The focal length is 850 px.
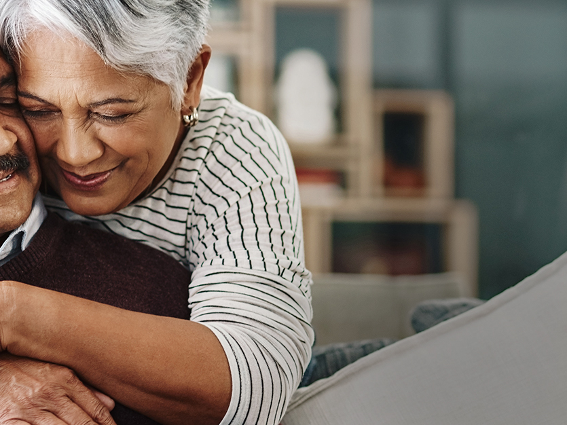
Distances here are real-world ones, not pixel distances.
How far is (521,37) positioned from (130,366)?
3819 mm

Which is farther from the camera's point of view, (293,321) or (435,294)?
(435,294)

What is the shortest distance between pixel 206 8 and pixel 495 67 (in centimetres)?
343

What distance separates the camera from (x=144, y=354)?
909 millimetres

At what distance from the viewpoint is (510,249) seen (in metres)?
4.33

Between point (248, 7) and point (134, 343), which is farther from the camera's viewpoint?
point (248, 7)

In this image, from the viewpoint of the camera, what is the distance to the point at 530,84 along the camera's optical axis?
4.33 meters

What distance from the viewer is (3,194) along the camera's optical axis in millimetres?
995

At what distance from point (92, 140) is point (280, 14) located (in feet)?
10.6

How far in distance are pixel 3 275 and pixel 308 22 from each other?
3.29m

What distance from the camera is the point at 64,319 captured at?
0.90 metres

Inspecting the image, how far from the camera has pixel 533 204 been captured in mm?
4343

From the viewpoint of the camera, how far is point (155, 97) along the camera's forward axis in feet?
3.36

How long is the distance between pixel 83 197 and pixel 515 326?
22.7 inches

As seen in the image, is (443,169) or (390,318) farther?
(443,169)

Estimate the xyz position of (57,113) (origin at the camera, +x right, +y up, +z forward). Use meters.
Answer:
(-0.27, 0.12, 1.00)

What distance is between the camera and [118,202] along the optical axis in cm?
106

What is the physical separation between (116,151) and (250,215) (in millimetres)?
181

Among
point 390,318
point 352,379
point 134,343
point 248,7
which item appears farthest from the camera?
point 248,7

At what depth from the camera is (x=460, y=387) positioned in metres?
1.07

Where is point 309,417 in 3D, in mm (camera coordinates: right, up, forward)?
(32, -257, 1066)

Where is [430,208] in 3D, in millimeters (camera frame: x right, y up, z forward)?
(716, 22, 4170)

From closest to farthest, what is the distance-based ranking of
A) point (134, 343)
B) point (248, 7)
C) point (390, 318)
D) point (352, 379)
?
point (134, 343) < point (352, 379) < point (390, 318) < point (248, 7)
